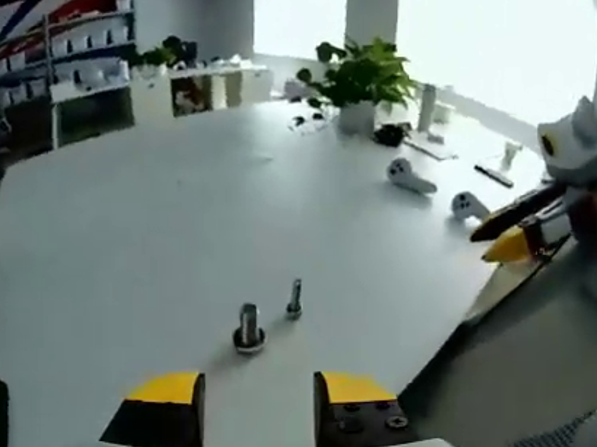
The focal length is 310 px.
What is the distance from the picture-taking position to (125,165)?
2.347 feet

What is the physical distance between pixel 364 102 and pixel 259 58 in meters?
3.628

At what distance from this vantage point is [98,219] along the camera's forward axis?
0.500 m

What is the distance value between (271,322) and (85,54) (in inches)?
208.76

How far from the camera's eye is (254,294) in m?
0.393

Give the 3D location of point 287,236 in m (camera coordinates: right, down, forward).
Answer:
(-0.018, 0.022, 0.508)

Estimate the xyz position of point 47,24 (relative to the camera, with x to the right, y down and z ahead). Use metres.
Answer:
(-3.706, -3.247, 2.809)

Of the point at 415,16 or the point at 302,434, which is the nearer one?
the point at 302,434

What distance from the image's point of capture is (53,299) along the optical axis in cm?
32.8

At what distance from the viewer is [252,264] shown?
1.455ft

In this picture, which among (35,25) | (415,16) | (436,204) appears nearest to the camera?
(436,204)

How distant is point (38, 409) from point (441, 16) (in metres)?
3.146

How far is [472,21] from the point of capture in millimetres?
1856

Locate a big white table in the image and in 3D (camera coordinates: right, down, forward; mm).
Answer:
(147, 217), at (-276, -13, 519)

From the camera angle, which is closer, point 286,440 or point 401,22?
point 286,440

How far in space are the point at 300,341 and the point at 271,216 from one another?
26.7 cm

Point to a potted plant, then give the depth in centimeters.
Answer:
(358,79), 94.1 centimeters

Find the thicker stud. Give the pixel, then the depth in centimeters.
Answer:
(249,325), 29.5 centimeters

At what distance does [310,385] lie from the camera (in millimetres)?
292

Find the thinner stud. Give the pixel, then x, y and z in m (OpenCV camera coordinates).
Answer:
(294,299), at (-0.003, 0.089, 0.359)

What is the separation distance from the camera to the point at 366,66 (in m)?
0.921
